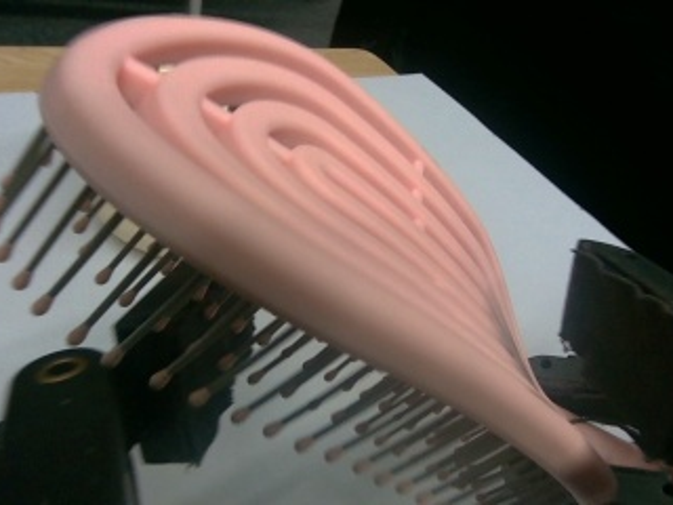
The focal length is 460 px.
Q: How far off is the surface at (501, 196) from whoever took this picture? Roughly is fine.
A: About 412 mm.
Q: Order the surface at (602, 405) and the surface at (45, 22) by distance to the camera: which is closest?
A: The surface at (602, 405).
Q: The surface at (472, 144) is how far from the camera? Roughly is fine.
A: About 465 mm.
